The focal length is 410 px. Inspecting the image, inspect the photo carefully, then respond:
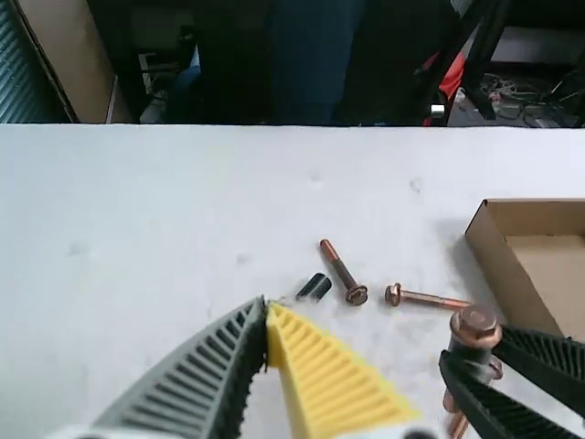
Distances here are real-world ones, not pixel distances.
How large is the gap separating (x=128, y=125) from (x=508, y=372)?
18.69 inches

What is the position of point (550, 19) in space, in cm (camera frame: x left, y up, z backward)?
(-123.4, 96.6, -197.5)

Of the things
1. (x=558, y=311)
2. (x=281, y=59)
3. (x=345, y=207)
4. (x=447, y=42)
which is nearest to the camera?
(x=558, y=311)

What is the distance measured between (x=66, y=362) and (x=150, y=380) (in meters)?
0.260

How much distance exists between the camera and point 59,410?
0.908 feet

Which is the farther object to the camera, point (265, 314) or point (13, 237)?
point (13, 237)

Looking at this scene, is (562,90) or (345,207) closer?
(345,207)

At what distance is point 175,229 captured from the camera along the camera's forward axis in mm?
393

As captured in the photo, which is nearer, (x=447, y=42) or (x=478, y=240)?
(x=478, y=240)

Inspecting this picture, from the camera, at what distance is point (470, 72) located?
2100 mm

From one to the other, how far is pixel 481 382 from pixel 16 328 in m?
0.323

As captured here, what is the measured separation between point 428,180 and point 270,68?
23.2 cm

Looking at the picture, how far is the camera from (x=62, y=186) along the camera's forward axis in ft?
1.398

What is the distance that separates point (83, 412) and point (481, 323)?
257 mm

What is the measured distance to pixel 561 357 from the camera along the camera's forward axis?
0.567ft

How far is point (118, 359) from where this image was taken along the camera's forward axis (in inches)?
11.90

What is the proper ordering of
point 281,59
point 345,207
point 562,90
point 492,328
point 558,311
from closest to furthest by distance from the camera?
1. point 492,328
2. point 558,311
3. point 345,207
4. point 281,59
5. point 562,90

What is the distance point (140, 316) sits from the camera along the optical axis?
1.073ft

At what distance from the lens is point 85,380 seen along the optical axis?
291 mm

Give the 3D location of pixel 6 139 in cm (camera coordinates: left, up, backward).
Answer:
(33.0, 9.3, -47.5)

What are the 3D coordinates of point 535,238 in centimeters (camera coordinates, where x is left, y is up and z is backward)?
(-24.0, -1.8, -41.3)

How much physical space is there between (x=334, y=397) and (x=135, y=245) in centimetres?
33.3

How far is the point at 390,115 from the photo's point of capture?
0.762 metres
